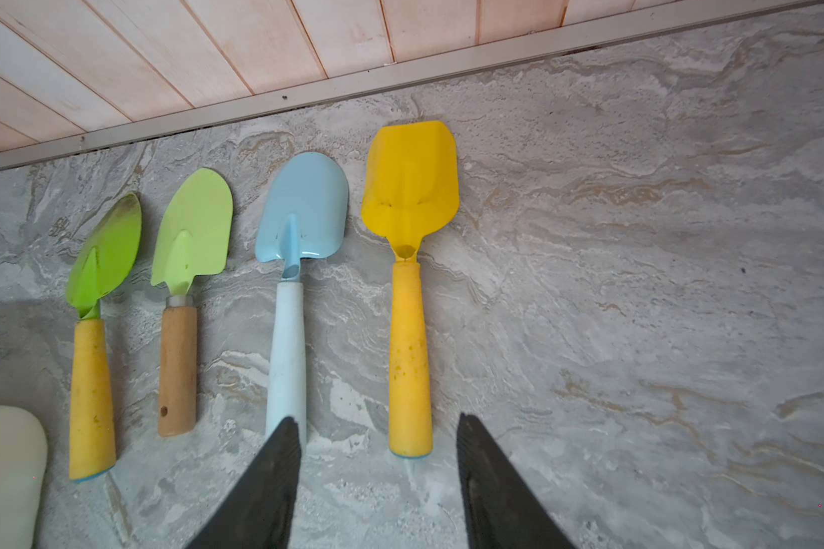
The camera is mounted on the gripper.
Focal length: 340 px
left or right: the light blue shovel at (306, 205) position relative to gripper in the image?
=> left
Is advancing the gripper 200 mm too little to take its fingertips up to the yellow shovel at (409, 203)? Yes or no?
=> no
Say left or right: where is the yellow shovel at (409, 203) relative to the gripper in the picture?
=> right
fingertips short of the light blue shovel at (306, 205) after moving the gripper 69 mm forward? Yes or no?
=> yes
